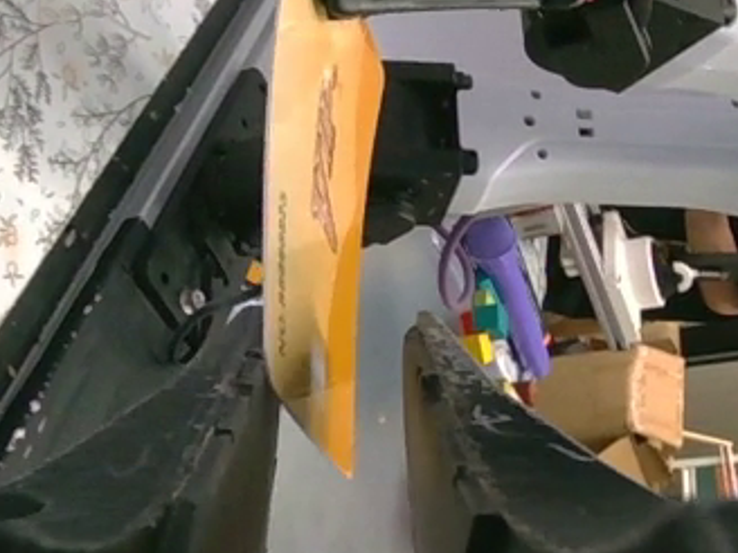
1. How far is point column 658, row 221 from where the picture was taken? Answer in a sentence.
I'd estimate 151.9 centimetres.
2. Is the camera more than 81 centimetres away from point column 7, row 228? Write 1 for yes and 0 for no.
0
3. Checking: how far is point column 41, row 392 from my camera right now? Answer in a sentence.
It's about 41.4 centimetres away.
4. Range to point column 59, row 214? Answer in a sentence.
That's 44.2 centimetres.
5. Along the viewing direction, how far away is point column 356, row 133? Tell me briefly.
Roughly 18.2 centimetres from the viewpoint.
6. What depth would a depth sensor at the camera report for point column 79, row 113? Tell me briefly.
46.6 centimetres.
